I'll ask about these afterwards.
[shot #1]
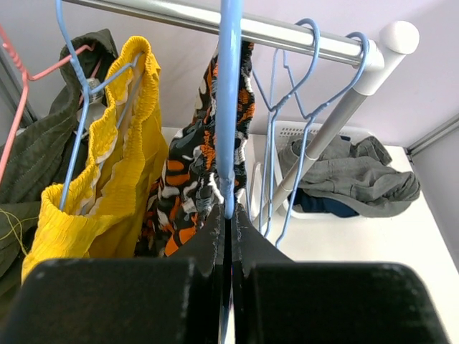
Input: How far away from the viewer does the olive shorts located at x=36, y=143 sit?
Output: 30.8 cm.
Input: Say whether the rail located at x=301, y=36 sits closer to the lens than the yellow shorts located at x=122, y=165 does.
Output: Yes.
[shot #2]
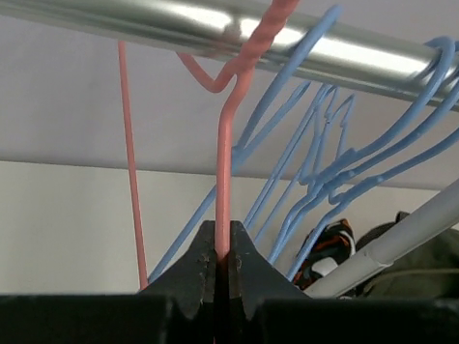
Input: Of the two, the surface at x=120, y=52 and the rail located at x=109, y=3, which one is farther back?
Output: The surface at x=120, y=52.
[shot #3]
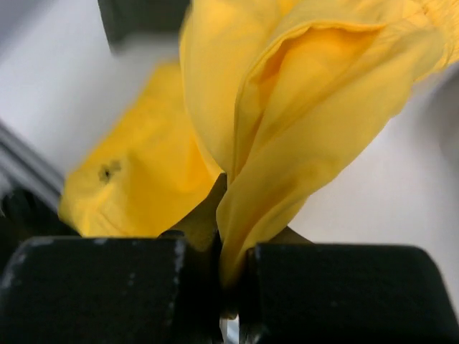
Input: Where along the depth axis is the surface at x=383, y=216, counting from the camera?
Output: 30.3 cm.
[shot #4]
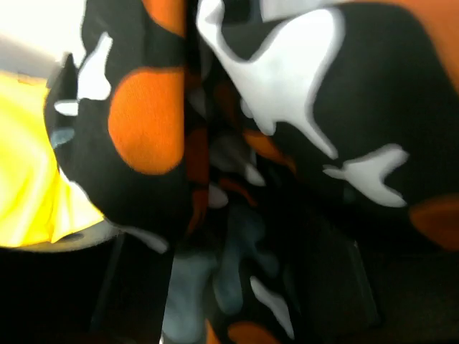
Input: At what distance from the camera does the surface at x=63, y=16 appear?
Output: 32.9 cm.
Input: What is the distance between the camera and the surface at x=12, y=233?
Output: 29.9 cm.
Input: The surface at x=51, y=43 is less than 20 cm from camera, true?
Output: No.
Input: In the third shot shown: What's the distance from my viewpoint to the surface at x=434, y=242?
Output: 29.1 cm.
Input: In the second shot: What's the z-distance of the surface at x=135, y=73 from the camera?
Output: 48.3 cm.
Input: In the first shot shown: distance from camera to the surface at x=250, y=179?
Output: 74.2 cm.
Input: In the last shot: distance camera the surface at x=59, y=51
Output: 39.5 cm.
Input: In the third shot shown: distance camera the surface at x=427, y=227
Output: 29.6 cm.
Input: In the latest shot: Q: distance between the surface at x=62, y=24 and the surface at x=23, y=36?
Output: 8.6 cm.
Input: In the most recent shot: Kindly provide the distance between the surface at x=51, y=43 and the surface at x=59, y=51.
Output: 1.4 cm.
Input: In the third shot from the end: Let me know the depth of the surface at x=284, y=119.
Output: 59.4 cm.
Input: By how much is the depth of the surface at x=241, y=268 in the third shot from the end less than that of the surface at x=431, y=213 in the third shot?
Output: 20.4 cm.
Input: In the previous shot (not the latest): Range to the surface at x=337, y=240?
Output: 30.0 cm.
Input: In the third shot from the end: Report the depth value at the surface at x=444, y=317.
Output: 3.3 cm.
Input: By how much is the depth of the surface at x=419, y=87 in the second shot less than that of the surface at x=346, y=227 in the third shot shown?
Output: 17.1 cm.
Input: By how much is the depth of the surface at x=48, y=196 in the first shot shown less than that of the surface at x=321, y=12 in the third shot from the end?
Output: 19.6 cm.
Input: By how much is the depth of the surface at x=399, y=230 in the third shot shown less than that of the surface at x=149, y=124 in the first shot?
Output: 11.3 cm.
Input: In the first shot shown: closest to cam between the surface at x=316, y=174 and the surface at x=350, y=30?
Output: The surface at x=350, y=30.
